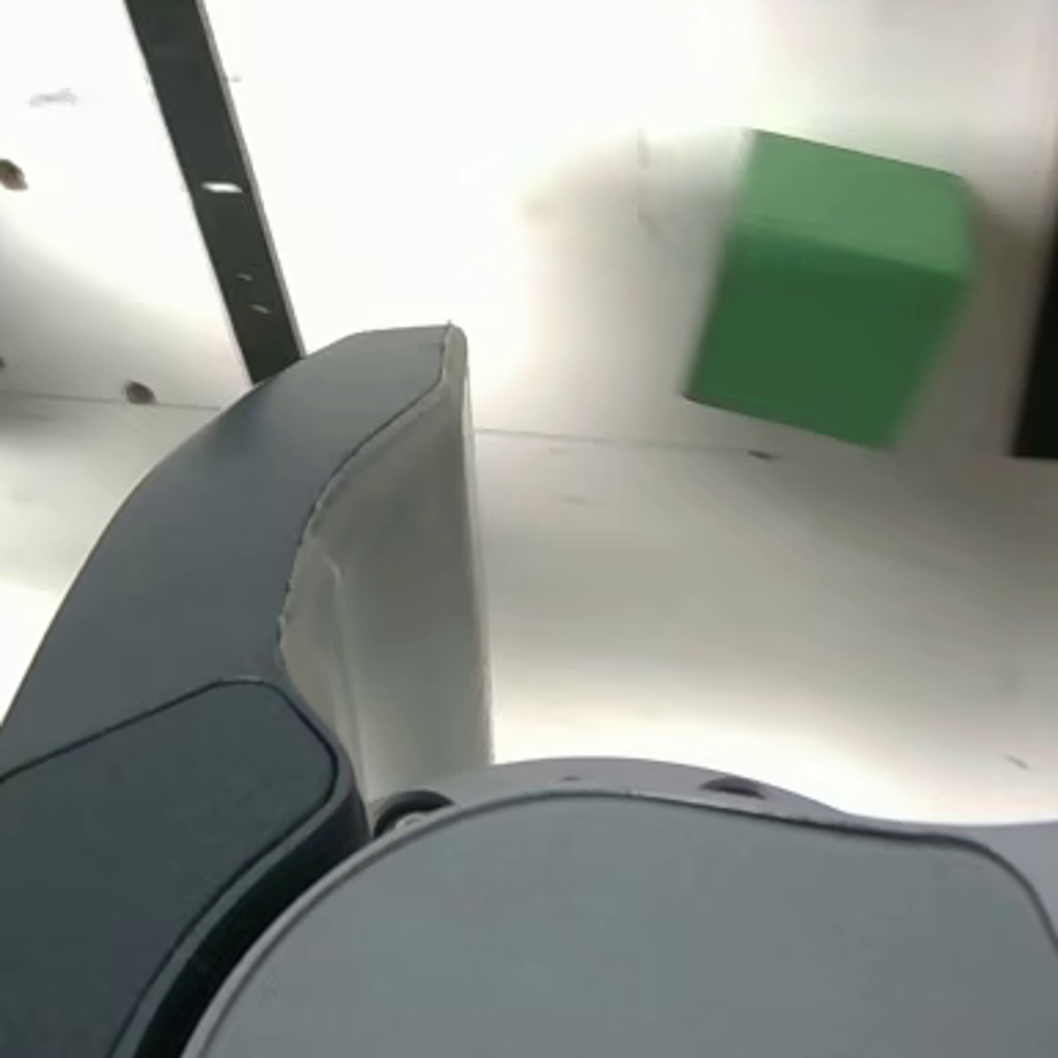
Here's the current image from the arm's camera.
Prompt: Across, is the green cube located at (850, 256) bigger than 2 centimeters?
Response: Yep.

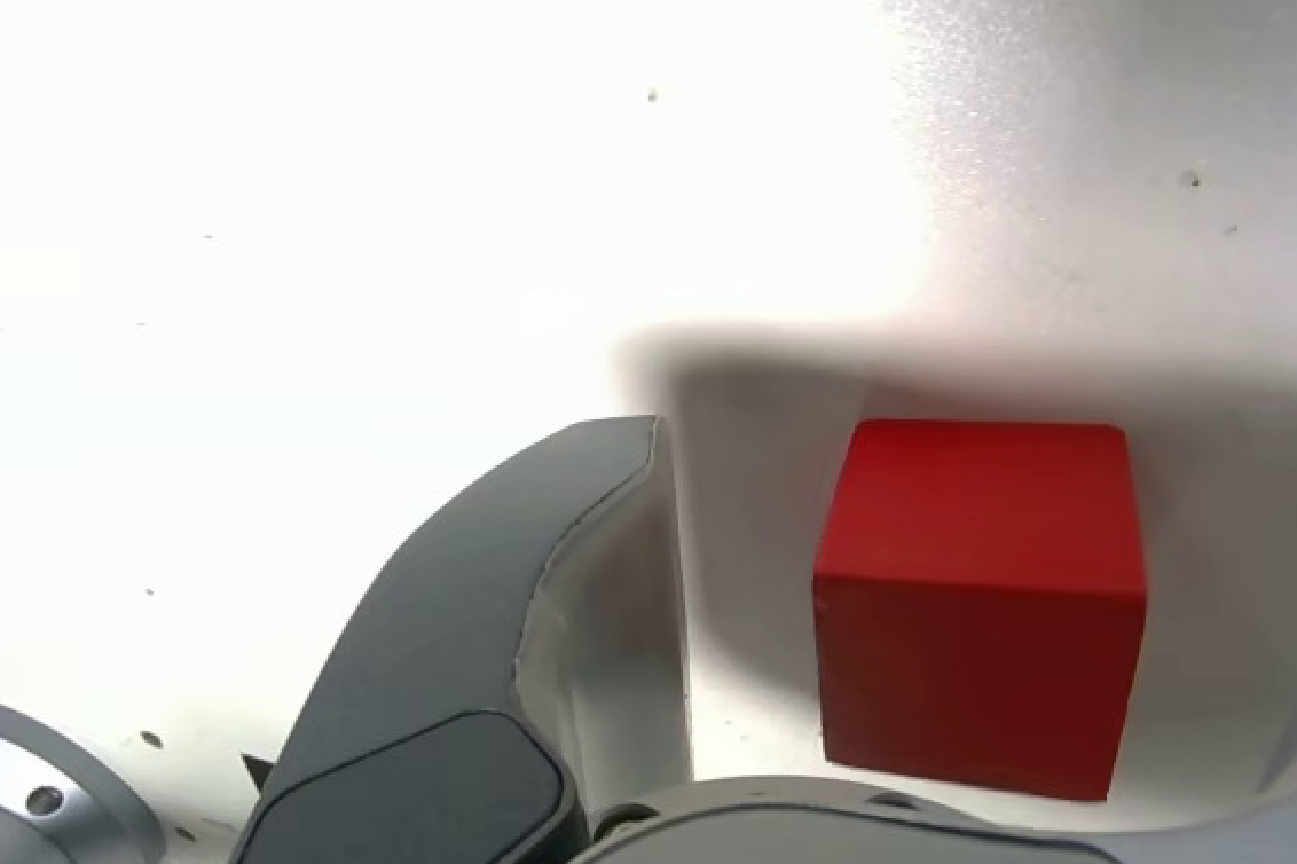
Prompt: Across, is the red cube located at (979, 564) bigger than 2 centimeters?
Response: Yep.

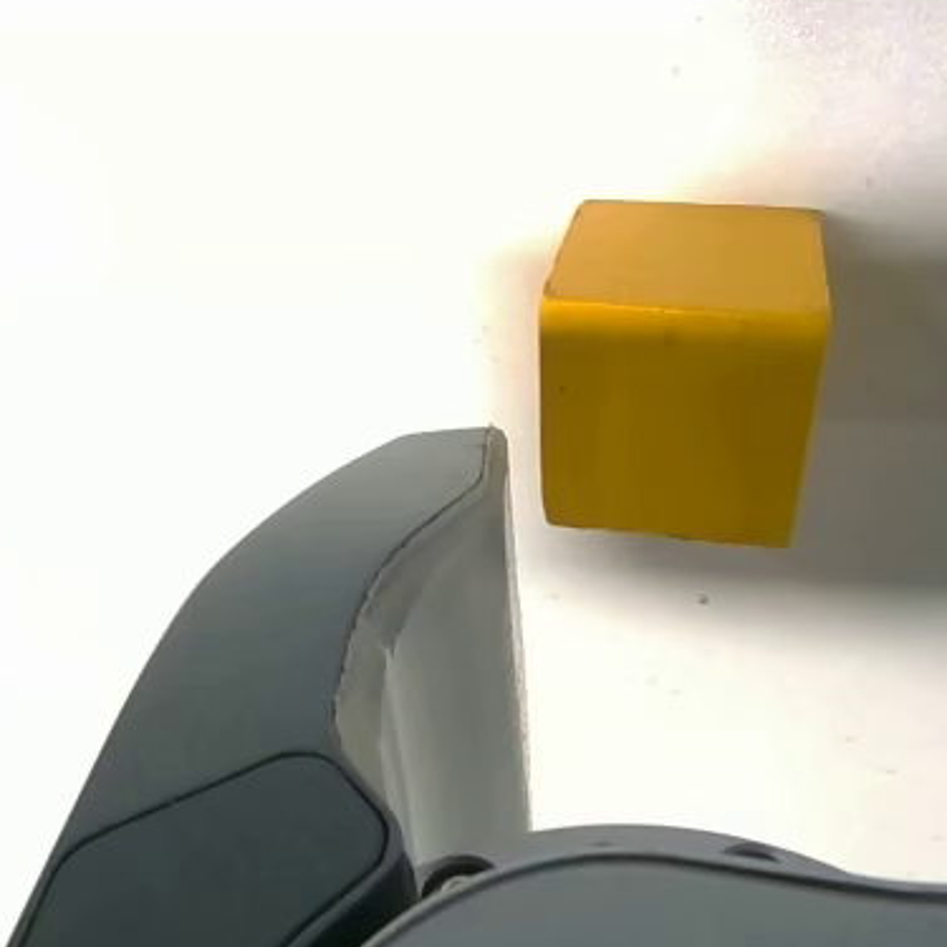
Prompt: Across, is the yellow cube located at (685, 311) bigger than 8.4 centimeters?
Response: Nope.

